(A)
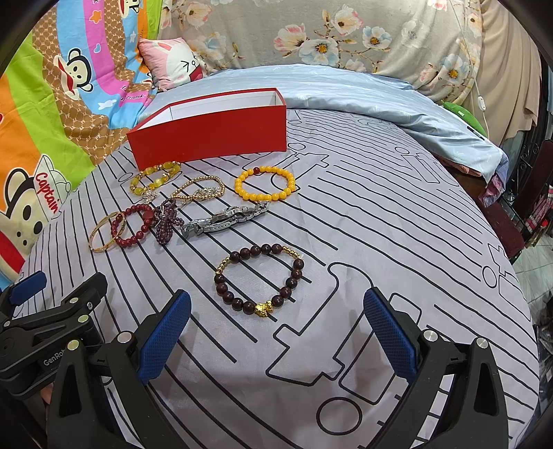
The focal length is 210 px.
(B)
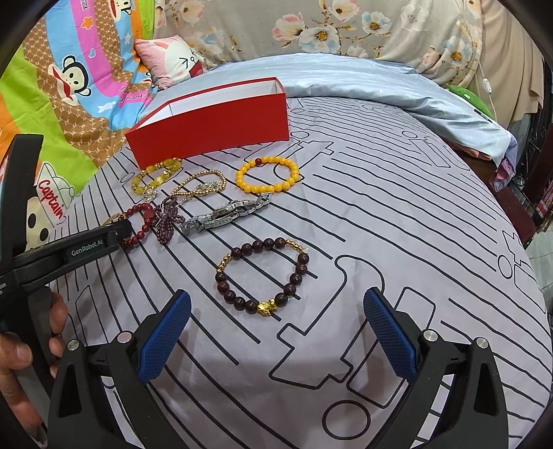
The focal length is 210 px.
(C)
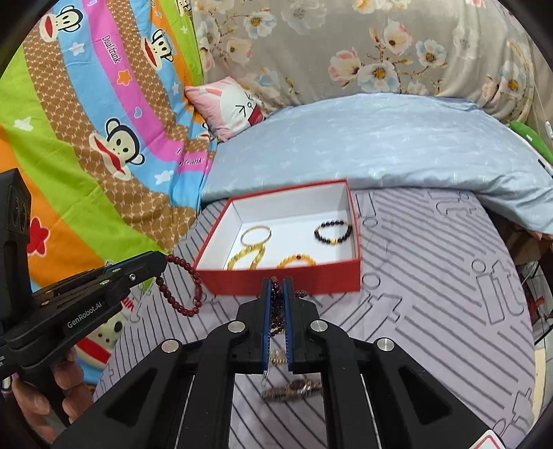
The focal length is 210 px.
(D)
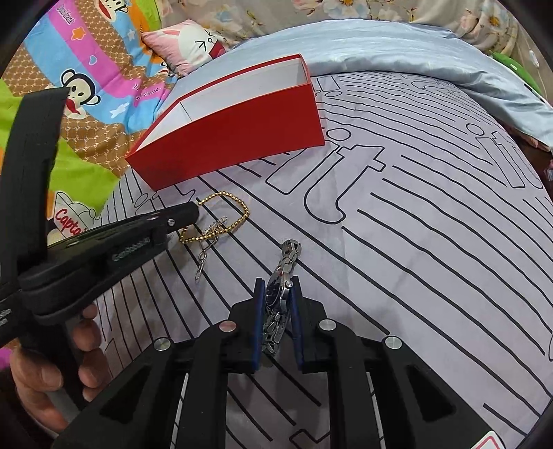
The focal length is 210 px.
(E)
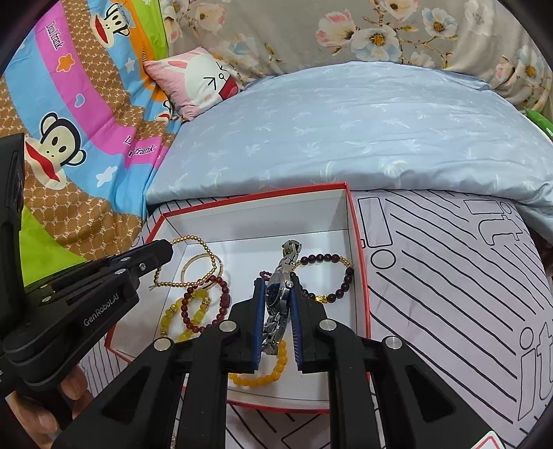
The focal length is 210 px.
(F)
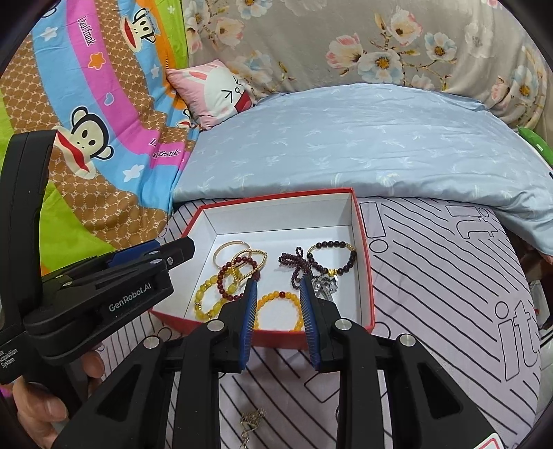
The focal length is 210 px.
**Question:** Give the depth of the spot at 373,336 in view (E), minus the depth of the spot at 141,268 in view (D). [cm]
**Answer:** -3.2 centimetres

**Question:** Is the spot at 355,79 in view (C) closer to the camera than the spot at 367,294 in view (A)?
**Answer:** no

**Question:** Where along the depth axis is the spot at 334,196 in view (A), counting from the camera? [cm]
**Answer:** 20.7 centimetres

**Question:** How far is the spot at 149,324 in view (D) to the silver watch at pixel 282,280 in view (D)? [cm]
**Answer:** 12.5 centimetres

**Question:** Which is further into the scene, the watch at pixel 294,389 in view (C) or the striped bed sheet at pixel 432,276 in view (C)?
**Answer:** the striped bed sheet

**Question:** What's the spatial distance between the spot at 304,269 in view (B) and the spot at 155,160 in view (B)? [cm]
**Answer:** 26.1 centimetres

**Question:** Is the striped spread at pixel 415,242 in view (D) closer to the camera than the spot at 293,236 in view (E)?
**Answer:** yes

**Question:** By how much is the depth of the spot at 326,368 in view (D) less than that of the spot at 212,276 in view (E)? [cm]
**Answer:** 16.5 centimetres

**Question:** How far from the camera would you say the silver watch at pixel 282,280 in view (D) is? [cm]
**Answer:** 12.2 centimetres

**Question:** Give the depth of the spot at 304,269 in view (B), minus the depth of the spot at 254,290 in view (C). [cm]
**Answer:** -15.2 centimetres

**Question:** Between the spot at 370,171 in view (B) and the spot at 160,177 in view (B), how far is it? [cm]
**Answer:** 24.3 centimetres

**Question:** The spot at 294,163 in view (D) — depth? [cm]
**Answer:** 18.9 centimetres

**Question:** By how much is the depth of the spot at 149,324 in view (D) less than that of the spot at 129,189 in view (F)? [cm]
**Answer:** 27.0 centimetres

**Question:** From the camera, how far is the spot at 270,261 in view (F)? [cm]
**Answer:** 28.9 centimetres

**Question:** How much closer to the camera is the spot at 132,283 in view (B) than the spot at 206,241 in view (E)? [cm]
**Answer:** 13.6 centimetres

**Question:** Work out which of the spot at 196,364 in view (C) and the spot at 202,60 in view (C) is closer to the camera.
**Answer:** the spot at 196,364 in view (C)

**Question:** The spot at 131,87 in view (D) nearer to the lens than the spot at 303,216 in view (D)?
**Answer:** no

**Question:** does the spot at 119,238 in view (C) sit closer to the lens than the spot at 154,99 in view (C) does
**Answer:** yes

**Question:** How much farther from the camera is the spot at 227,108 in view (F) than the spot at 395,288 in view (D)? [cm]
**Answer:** 69.8 centimetres

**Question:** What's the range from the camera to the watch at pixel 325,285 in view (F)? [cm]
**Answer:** 23.9 centimetres

